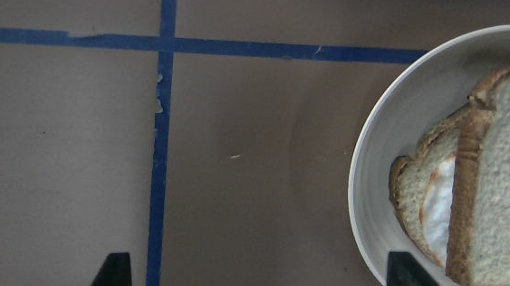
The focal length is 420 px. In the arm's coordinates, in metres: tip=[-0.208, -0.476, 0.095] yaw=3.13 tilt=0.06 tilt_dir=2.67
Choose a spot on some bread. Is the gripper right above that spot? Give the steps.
Bread: pixel (478, 245)
Going straight down, the gripper lands at: (232, 171)
Offset right in the picture ≈ 0.138 m
Offset up in the picture ≈ -0.034 m
Picture right, in the arm's axes = (cos(yaw), sin(yaw)) = (cos(3.13), sin(3.13)) = (-1.000, 0.012)
Picture up, in the arm's axes = (-sin(yaw), cos(yaw)) = (-0.012, -1.000)
Move = offset right · picture right + offset up · picture up = 0.138 · (-1.000, 0.012) + (-0.034) · (-0.012, -1.000) = (-0.138, 0.036) m
Goal = tip + move = (-0.208, -0.476) + (-0.138, 0.036) = (-0.346, -0.440) m
Distance to move = √((-0.138)² + 0.036²) = 0.143 m
Lined up (within 0.02 m)? 0.143 ≥ 0.02, so no
